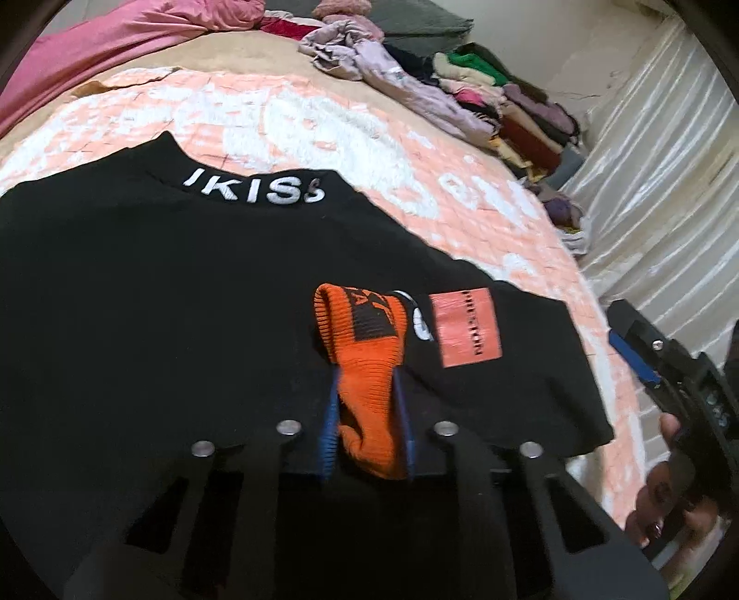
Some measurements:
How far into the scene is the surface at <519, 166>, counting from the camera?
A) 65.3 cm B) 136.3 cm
B) 136.3 cm
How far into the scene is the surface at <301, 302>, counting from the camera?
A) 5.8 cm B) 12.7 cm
B) 12.7 cm
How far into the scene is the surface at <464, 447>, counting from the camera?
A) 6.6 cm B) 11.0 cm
A) 6.6 cm
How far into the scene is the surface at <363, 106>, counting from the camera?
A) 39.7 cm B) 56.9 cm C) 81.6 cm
A) 39.7 cm
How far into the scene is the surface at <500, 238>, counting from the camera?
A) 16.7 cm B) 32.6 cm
B) 32.6 cm
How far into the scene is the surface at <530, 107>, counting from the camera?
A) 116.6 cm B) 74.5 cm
A) 116.6 cm
